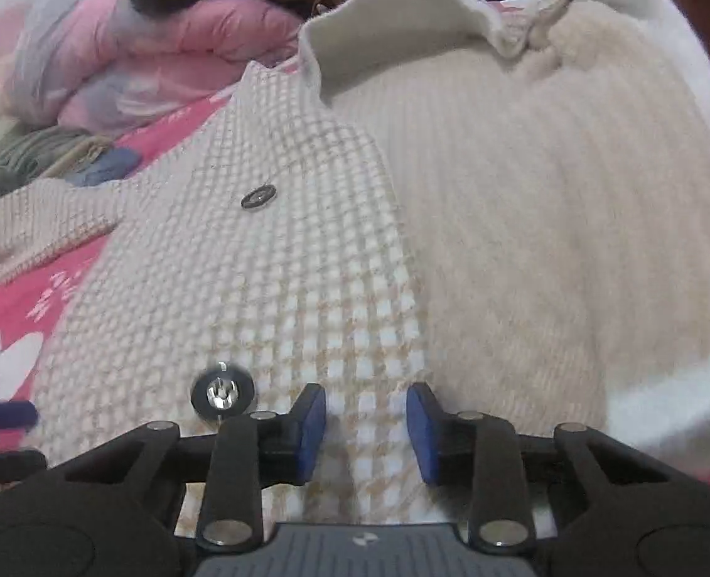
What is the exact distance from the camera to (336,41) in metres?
0.47

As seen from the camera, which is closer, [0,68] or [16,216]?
[16,216]

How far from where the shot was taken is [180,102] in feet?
2.75

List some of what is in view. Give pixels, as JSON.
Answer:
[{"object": "white cuff", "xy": [688, 399]}]

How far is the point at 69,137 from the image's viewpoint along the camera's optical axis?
0.72m

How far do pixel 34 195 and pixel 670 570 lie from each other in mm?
749

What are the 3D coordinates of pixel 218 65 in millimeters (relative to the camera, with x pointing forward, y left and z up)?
(811, 266, 431)

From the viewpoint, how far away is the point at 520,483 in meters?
0.07

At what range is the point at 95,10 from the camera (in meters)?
0.79

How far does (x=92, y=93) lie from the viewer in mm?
857

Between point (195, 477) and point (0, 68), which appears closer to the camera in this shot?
point (195, 477)

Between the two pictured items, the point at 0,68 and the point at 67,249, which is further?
the point at 0,68

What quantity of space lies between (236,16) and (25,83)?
66.9 centimetres

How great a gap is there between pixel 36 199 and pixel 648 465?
72.7 cm

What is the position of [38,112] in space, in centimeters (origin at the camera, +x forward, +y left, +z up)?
(95.1, 81.9, 45.7)

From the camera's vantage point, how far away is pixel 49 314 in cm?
37.6

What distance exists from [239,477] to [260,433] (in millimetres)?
20

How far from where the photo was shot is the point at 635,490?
6.1 cm
